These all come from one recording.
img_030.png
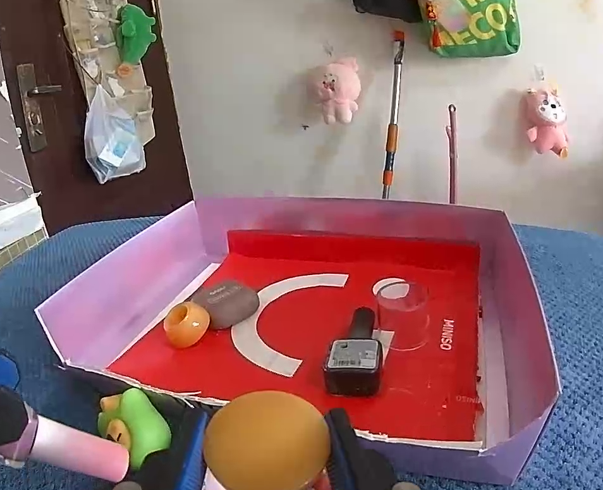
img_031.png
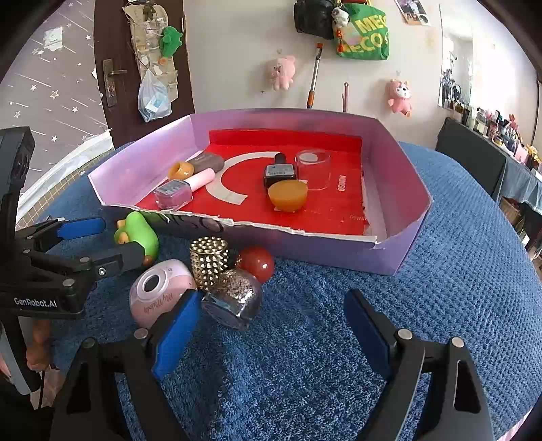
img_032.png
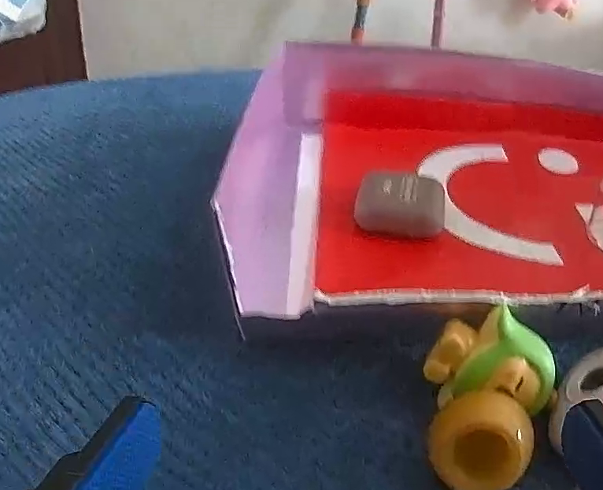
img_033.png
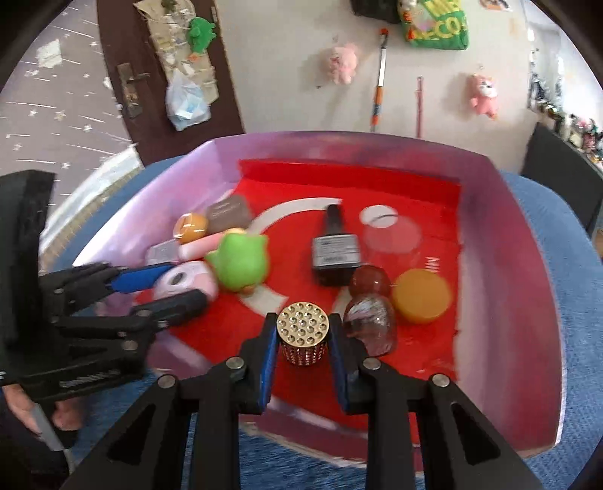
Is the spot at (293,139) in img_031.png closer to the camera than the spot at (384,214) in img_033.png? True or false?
False
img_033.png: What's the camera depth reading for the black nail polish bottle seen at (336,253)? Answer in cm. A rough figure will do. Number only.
16
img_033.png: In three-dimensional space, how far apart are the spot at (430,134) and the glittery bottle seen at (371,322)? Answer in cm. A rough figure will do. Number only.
131
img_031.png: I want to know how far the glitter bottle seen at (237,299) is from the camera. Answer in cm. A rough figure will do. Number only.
11
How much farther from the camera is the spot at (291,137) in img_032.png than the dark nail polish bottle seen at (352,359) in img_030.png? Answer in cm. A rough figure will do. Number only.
13
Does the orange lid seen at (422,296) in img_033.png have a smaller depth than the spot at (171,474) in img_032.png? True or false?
True
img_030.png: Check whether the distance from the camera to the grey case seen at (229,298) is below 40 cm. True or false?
True
